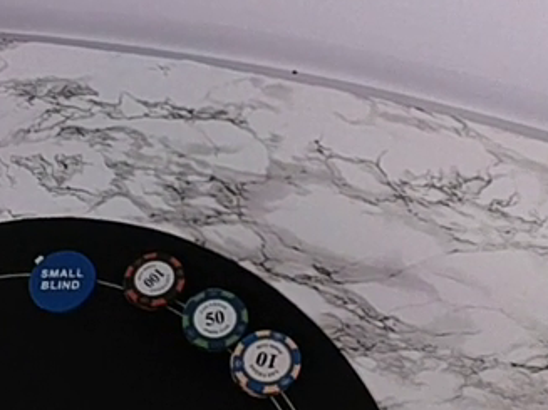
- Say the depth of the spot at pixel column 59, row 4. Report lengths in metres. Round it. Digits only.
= 0.56
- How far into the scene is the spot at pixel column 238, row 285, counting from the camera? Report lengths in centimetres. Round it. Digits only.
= 38
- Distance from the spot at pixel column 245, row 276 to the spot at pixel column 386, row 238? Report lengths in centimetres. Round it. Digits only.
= 11
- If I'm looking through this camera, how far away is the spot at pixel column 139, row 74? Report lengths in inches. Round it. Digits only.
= 21
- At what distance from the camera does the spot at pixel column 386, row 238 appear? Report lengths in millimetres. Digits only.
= 411
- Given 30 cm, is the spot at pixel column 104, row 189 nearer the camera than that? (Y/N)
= N
